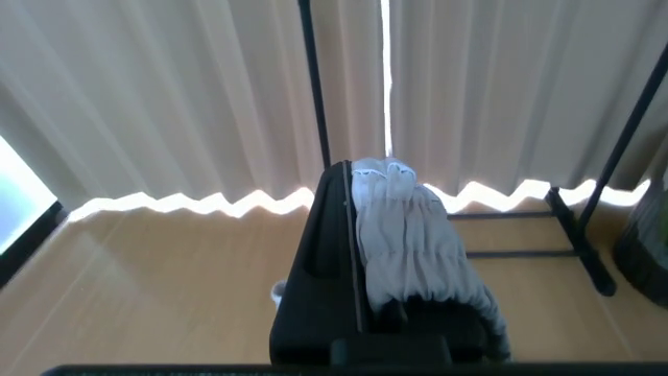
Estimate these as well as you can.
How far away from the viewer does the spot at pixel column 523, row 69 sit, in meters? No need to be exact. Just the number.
0.93
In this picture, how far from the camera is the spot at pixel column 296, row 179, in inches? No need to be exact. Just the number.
52
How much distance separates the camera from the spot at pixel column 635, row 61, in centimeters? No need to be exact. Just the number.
89
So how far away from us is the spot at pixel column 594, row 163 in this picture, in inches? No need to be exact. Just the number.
44
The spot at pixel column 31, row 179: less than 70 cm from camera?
No
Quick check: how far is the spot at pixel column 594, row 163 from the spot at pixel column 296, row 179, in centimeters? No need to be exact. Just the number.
101
